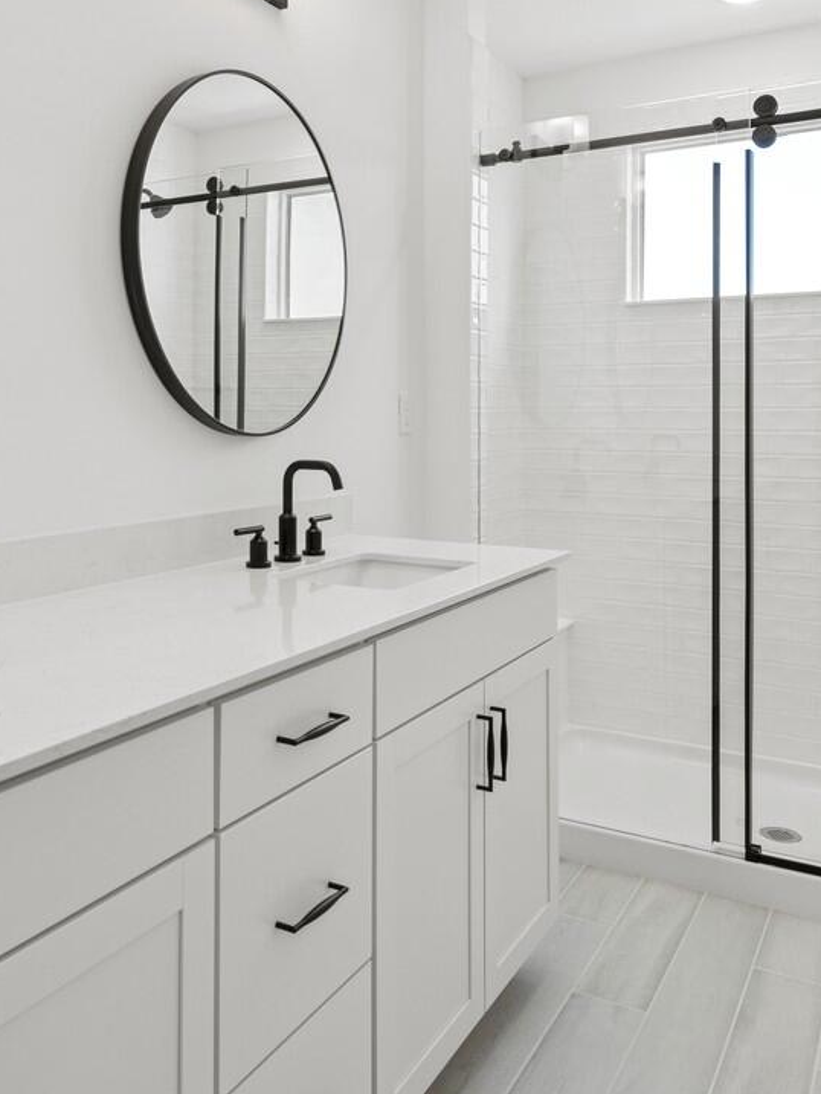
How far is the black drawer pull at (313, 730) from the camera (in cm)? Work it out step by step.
Endpoints: (279, 745), (348, 714)
Real size ≈ 10.1 cm
Size in the image = sqrt((348 - 279)^2 + (745 - 714)^2) = 76 px
Focal length ≈ 950 px
Depth = focal length * real size / size in the image = 950 * 10.1 / 76 = 126.2 cm
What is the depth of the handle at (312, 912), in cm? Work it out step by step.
Endpoints: (281, 932), (343, 884)
Real size ≈ 10.4 cm
Size in the image = sqrt((343 - 281)^2 + (932 - 884)^2) = 78 px
Depth = focal length * real size / size in the image = 950 * 10.4 / 78 = 126.7 cm
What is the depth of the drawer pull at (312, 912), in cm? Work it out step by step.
Endpoints: (282, 932), (344, 884)
Real size ≈ 10.4 cm
Size in the image = sqrt((344 - 282)^2 + (932 - 884)^2) = 78 px
Depth = focal length * real size / size in the image = 950 * 10.4 / 78 = 126.7 cm
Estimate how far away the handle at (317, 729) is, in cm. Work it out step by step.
Endpoints: (279, 745), (348, 714)
Real size ≈ 10.1 cm
Size in the image = sqrt((348 - 279)^2 + (745 - 714)^2) = 76 px
Depth = focal length * real size / size in the image = 950 * 10.1 / 76 = 126.2 cm
